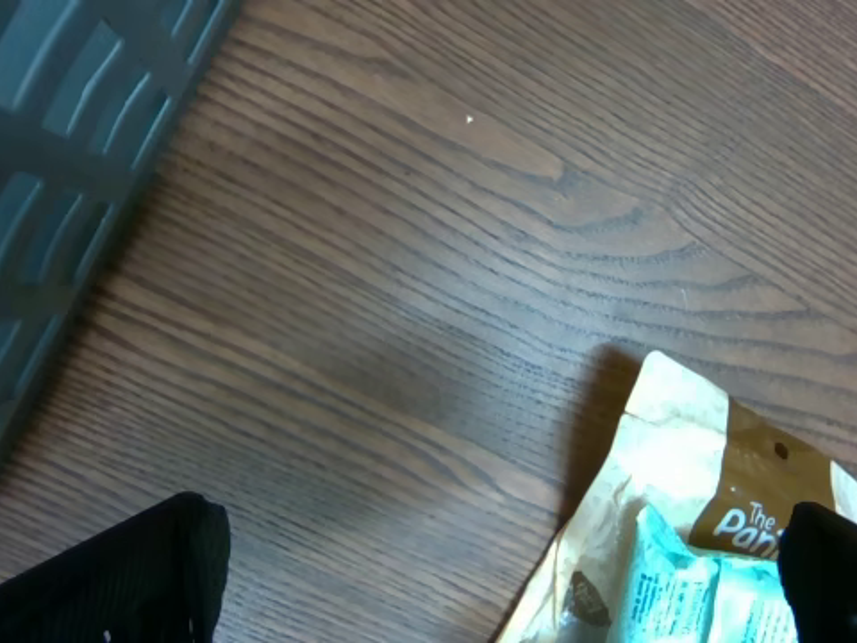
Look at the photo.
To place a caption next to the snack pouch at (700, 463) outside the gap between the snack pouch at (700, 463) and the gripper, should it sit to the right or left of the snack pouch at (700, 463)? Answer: right
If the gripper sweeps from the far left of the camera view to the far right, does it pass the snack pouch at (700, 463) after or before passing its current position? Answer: after
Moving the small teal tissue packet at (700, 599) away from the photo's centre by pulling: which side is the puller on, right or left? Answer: right
